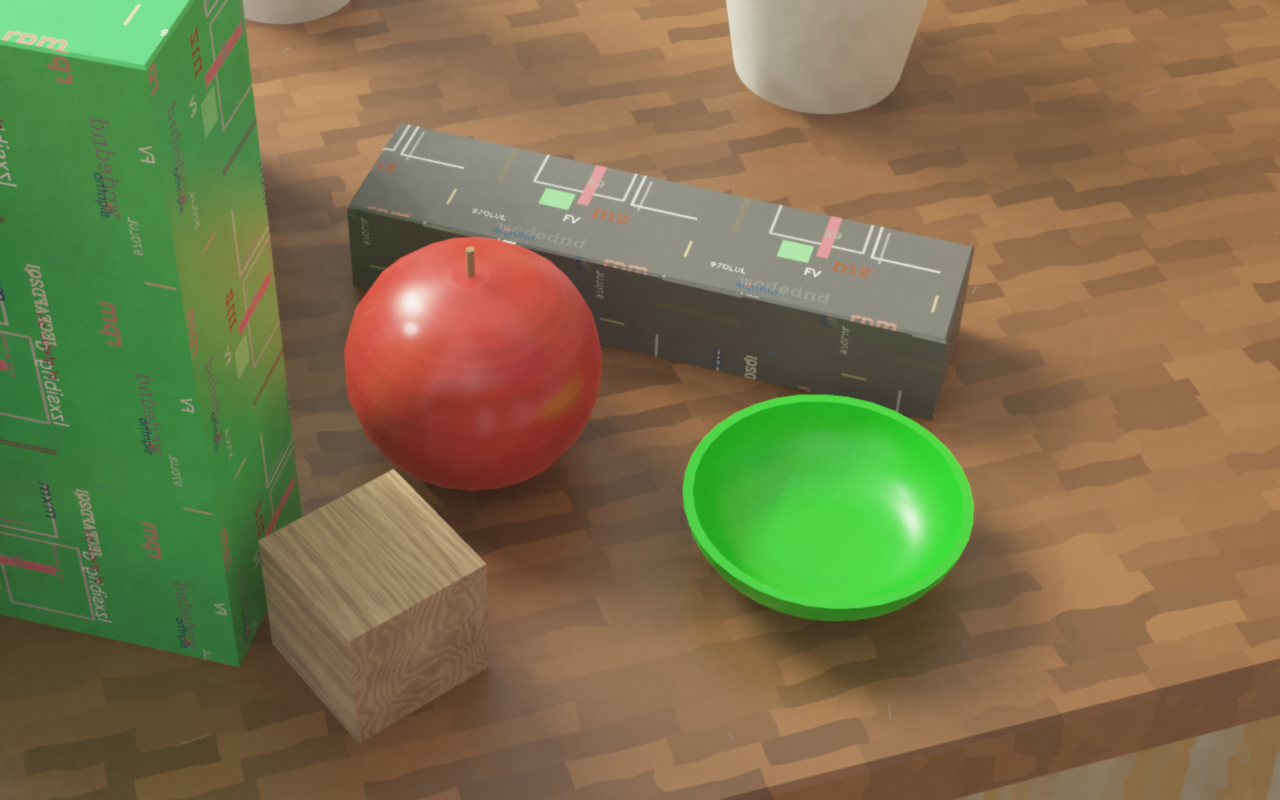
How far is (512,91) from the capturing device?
2.755 feet

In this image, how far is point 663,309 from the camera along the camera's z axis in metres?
0.72

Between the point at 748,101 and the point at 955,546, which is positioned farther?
the point at 748,101

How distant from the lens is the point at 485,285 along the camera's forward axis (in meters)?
0.65

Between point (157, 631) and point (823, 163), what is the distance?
320 millimetres

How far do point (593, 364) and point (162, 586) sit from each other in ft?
0.48

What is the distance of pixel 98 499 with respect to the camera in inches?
23.44

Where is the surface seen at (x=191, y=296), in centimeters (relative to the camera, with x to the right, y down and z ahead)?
(-11.2, -2.6, 53.8)

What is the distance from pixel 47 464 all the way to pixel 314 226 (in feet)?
0.69

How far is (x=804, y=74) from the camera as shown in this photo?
820 mm

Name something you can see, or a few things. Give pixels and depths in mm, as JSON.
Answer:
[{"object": "bowl", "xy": [827, 506], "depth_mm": 683}, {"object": "box", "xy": [686, 266], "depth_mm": 713}]

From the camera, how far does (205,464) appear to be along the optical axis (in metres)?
0.57

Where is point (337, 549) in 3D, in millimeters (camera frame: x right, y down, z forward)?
(-85, 42, 608)

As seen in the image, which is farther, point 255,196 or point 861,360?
point 861,360

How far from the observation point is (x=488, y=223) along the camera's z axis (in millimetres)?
725

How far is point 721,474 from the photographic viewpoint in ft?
2.23

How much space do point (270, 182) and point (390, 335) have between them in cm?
17.3

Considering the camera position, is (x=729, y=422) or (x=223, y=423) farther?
(x=729, y=422)
